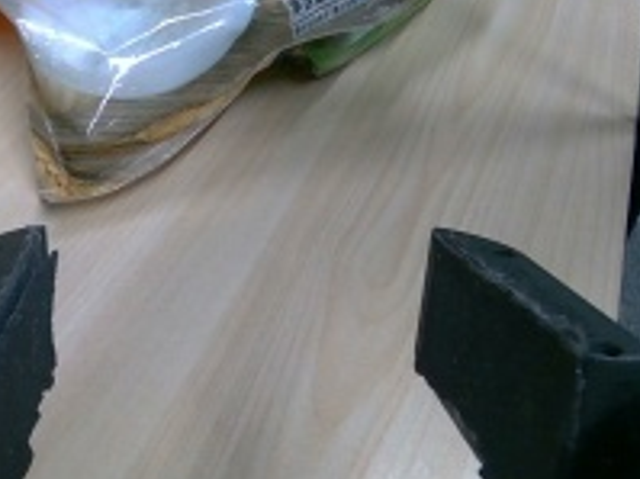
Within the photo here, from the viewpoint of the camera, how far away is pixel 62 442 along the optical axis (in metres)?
0.159

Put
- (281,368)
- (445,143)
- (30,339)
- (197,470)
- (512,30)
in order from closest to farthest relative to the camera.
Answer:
(30,339)
(197,470)
(281,368)
(445,143)
(512,30)

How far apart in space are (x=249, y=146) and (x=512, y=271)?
0.164 metres

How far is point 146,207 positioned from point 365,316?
0.245 ft

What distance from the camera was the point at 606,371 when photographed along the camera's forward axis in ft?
0.251

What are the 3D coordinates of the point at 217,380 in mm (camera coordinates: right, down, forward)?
(-27, 37, 182)

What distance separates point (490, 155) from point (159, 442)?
16.9cm

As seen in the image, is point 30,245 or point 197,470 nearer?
point 30,245

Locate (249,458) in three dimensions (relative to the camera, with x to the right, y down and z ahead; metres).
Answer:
(-0.018, 0.053, 0.170)

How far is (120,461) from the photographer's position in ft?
0.525

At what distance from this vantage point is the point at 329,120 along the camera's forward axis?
0.874 feet

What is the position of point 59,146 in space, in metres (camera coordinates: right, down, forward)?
(-0.080, -0.029, 0.205)

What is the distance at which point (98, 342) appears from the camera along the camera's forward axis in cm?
17.9

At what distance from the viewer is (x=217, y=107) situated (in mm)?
229

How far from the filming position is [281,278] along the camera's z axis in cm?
21.0

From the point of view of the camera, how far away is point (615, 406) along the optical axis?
0.255ft

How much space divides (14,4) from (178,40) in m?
0.056

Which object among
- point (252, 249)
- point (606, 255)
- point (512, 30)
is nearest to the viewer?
point (252, 249)

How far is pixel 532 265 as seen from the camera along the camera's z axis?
0.098 m

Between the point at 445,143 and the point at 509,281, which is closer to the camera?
the point at 509,281

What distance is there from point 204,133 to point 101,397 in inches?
4.30

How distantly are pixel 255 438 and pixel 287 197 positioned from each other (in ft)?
0.287

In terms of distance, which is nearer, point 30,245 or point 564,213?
point 30,245
